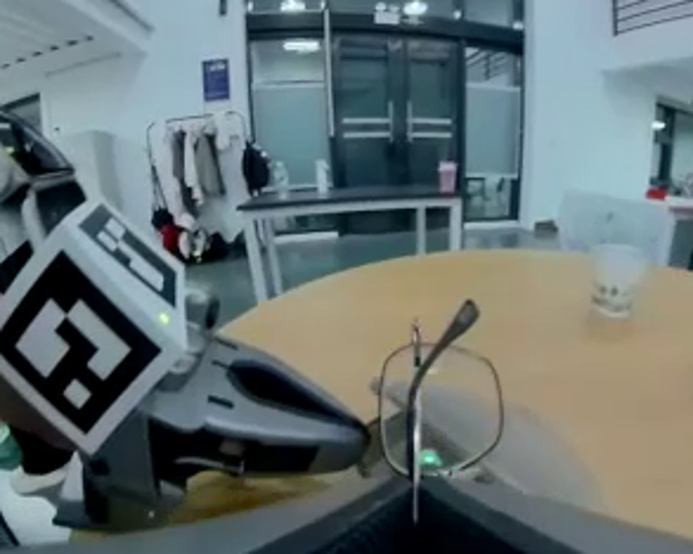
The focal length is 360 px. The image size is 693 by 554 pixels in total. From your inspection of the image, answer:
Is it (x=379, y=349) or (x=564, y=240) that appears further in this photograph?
(x=564, y=240)

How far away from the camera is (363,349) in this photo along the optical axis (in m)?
0.403

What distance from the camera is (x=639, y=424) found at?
8.78 inches

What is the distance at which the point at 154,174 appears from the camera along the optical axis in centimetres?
382.4

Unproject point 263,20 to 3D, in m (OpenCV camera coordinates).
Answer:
(-1.048, -2.980, 3.776)

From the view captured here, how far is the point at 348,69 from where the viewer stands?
4061 mm

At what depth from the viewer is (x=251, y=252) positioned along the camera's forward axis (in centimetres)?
191.0

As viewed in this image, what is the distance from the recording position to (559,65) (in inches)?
143.50

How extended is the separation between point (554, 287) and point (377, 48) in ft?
14.585

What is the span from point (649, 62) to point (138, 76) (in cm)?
592.8

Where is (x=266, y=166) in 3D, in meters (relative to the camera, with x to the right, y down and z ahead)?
(-0.899, -1.210, 3.933)

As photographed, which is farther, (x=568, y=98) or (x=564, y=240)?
(x=568, y=98)

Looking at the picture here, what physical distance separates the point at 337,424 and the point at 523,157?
4.927 m

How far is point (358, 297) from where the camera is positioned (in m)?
0.548

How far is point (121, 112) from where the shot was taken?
148.05 inches

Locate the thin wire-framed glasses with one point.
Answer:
(445, 408)

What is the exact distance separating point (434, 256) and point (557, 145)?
4408mm

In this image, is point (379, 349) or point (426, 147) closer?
point (379, 349)
